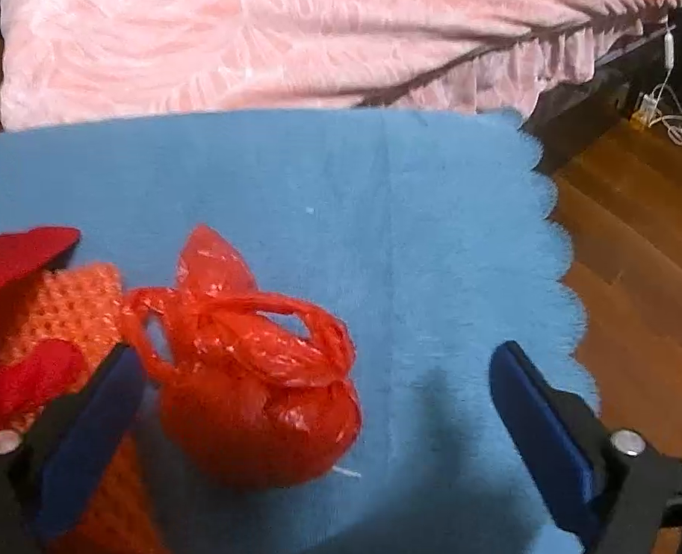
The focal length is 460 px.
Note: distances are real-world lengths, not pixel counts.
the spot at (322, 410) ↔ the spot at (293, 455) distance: 1.4 cm
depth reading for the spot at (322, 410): 11.5 cm
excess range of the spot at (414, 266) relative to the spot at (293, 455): 7.5 cm
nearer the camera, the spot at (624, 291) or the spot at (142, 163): the spot at (142, 163)
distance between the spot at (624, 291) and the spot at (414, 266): 79.7 cm
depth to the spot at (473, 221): 20.3 cm
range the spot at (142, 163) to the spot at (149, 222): 5.2 cm
